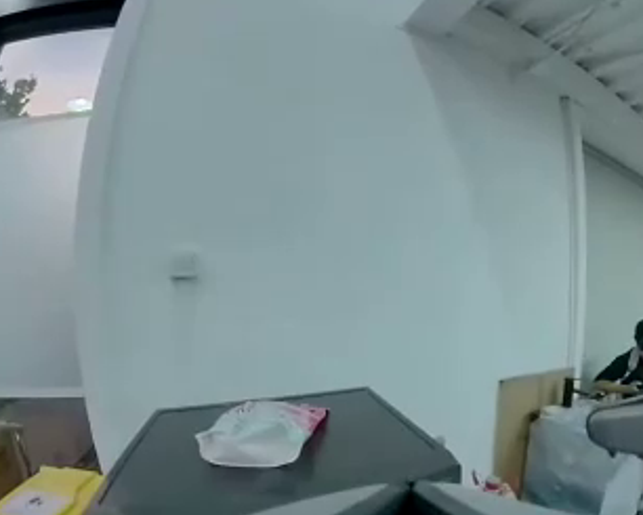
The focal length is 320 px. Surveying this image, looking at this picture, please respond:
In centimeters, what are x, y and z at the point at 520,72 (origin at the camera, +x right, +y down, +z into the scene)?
(101.4, -108.8, 147.1)

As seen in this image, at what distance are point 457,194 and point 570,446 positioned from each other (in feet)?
4.339

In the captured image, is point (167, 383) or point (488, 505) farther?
point (167, 383)

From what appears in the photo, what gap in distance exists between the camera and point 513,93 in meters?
1.485

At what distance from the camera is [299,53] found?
121.9 centimetres

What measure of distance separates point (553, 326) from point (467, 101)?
1.278 m

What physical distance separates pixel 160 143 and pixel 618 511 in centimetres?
256.4

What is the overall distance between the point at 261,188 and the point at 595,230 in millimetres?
2266

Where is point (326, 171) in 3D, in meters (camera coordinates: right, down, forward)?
(0.014, -0.317, 1.194)

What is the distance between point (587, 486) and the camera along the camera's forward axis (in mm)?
850

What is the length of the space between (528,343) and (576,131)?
138.5 cm

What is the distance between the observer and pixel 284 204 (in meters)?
1.148

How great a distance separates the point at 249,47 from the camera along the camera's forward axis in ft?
3.875

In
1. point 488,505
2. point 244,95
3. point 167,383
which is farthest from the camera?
point 244,95

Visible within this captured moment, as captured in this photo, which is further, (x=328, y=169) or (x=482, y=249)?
(x=482, y=249)

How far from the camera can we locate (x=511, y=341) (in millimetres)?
1325

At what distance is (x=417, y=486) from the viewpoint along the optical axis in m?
0.083

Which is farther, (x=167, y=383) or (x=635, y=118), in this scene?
(x=635, y=118)

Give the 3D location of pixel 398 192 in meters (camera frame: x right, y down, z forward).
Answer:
(0.295, -0.266, 1.248)

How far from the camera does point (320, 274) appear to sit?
3.769 ft

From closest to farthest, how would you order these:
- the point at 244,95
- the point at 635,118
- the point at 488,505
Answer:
the point at 488,505 → the point at 244,95 → the point at 635,118

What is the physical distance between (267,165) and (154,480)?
3.241 ft

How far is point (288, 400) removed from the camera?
0.804 meters
